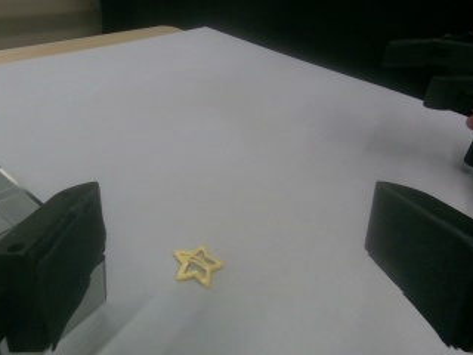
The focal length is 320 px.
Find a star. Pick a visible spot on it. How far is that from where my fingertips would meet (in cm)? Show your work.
Where the fingertips would meet: at (229, 199), depth ≈ 11.4 cm
Star: at (197, 265), depth ≈ 19.3 cm
Forward = object depth - fingertip depth = 19.3 - 11.4 = 7.9 cm
Right of the fingertips ≈ -1.3 cm
Down from the fingertips ≈ 4.5 cm
Distance = √(forward² + right² + down²) = √(7.9² + (-1.3)² + 4.5²) = 9.2 cm
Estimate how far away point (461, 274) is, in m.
0.063
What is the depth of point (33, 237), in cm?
6.3
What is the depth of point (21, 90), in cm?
32.8
